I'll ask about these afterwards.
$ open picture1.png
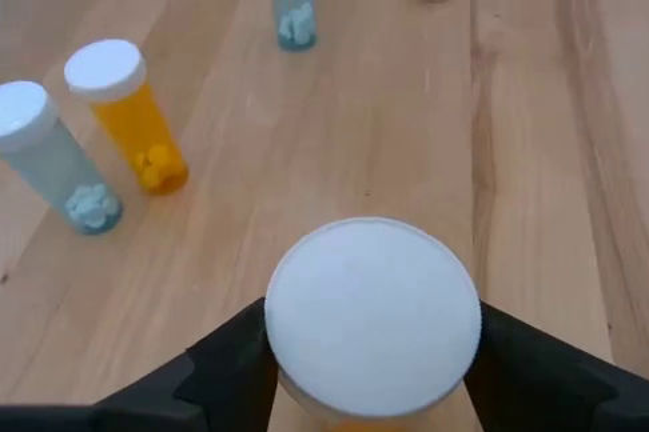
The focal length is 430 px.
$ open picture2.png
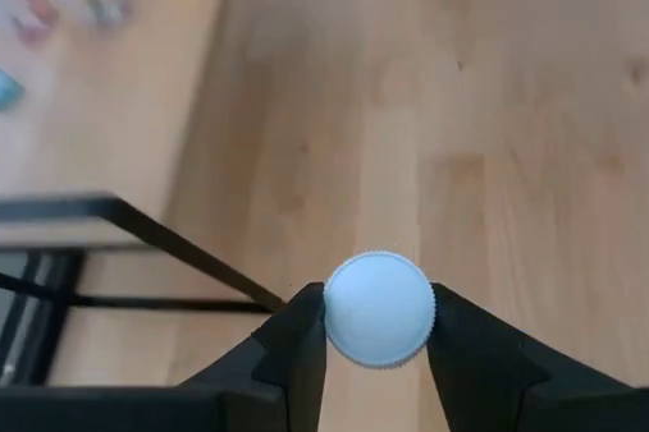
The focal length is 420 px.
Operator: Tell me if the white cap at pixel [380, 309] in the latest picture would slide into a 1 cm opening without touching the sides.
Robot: Nope
